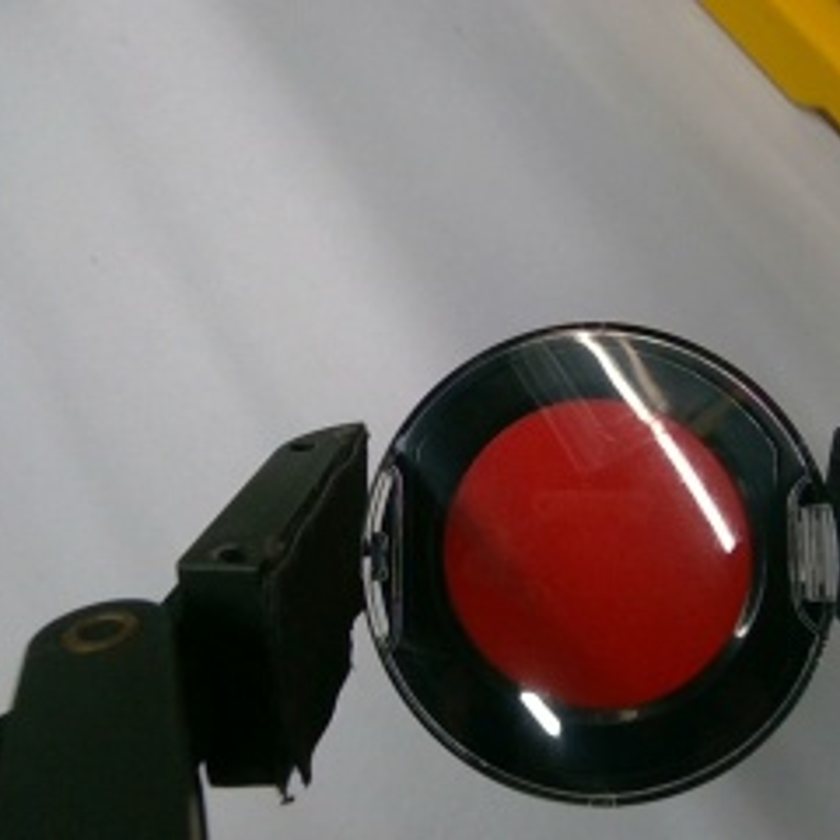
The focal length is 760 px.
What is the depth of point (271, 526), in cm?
7.0
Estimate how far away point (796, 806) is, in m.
0.168
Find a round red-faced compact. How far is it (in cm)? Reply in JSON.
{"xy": [600, 568], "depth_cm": 8.4}
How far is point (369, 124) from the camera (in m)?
0.221
